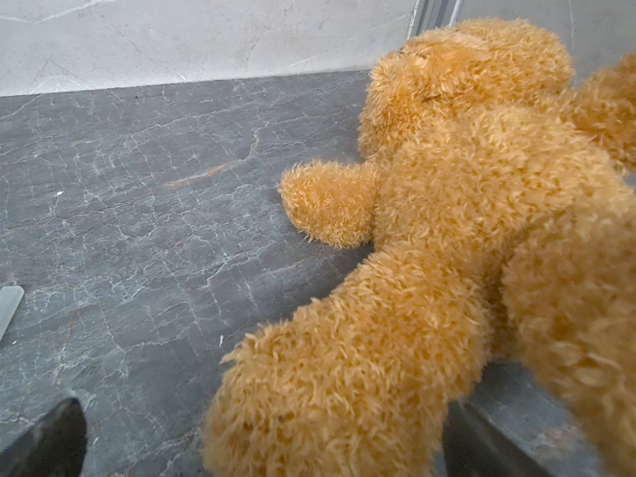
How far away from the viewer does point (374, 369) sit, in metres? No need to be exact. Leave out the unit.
0.13

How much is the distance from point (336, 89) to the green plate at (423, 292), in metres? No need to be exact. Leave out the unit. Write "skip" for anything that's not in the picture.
skip

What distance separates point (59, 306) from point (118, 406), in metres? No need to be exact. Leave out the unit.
0.07

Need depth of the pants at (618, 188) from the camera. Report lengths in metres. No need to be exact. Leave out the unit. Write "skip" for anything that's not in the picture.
skip

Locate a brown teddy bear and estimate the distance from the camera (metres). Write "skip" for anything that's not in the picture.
(498, 199), 0.17m

